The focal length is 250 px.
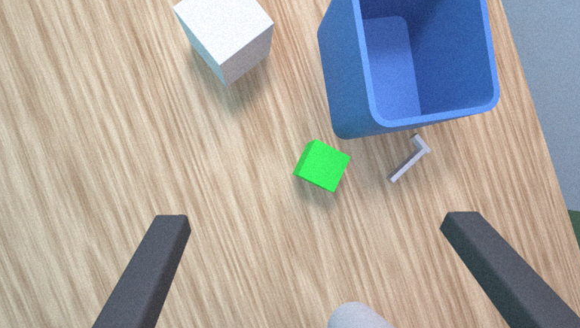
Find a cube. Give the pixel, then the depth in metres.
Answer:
[321, 165], 0.223 metres

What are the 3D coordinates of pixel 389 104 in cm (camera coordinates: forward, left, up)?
(26.8, -10.3, 6.2)

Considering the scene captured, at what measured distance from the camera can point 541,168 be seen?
0.298 metres

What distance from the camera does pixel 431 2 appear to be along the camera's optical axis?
0.236m

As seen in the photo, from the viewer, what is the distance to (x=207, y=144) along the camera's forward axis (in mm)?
243

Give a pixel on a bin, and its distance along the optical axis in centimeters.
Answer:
(406, 57), 27.2 centimeters

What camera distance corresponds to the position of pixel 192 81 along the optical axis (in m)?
0.241

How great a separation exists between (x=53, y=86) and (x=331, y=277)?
0.323 m

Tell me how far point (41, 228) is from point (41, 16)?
194 millimetres

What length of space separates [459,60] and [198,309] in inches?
12.79

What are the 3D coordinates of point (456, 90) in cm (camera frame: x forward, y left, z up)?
(22.6, -14.3, 6.3)

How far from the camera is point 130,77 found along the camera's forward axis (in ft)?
0.763

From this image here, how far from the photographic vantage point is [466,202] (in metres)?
0.284

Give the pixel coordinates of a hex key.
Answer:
(410, 159)

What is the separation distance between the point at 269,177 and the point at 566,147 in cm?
71.3

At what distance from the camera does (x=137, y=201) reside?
9.14 inches

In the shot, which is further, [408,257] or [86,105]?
[408,257]

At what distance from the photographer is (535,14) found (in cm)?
55.5

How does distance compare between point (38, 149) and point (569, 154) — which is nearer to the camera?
point (38, 149)
